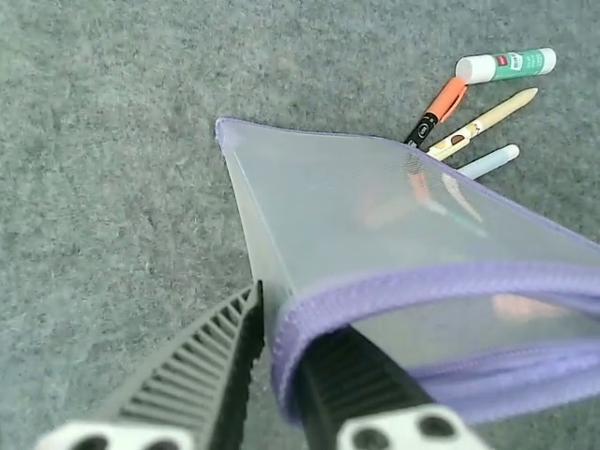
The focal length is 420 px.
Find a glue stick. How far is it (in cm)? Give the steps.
Position in the image: (513, 65)
Edges: (504, 54), (507, 78)
Size in the image = √((507 − 504)² + (78 − 54)²) = 24 px
Real size ≈ 1.8 cm
Depth = focal length × real size / size in the image = 420 × 1.8 / 24 = 31.5 cm
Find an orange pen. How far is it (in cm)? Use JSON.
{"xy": [451, 96], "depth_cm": 31.7}
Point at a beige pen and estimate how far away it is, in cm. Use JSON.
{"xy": [459, 140], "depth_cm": 31.3}
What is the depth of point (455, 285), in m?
0.10
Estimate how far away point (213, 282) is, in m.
0.27
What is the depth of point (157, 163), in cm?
26.7
